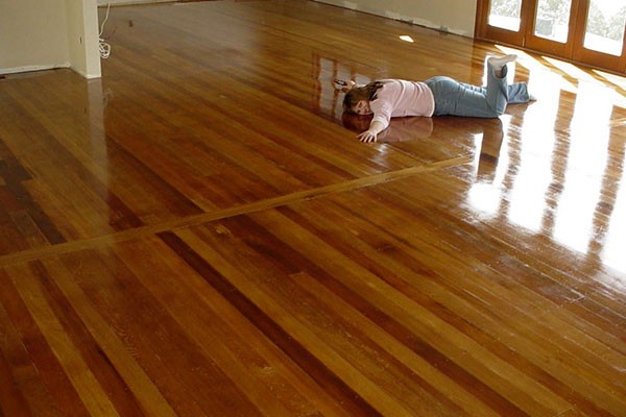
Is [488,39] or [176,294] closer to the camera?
[176,294]

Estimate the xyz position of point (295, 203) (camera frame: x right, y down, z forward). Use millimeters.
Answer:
(-84, -23, 3881)

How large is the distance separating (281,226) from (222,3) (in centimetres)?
653

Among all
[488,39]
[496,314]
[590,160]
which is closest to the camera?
[496,314]

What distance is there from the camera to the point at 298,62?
6.73 meters

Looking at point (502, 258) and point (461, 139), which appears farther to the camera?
point (461, 139)

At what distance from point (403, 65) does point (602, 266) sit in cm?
373

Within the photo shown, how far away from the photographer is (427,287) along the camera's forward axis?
3150 millimetres

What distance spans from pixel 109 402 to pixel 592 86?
16.6 ft

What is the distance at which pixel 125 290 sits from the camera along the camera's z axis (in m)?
3.06

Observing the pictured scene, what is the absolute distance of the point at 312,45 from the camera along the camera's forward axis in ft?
24.4

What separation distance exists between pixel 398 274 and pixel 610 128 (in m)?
2.70

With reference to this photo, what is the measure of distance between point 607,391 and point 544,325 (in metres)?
0.40

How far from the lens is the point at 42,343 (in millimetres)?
2709

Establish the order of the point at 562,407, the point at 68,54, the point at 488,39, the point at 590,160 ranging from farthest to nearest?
the point at 488,39
the point at 68,54
the point at 590,160
the point at 562,407

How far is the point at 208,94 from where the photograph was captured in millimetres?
5688

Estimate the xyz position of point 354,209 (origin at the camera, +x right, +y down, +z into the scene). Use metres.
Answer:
(0.20, 0.00, 3.84)

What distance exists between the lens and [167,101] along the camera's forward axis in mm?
5477

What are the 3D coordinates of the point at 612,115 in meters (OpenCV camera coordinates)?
(2.08, -0.65, 5.55)

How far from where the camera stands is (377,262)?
333cm

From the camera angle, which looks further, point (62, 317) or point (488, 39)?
point (488, 39)

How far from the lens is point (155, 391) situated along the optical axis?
2.48 meters

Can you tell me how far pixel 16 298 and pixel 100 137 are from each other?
6.27ft
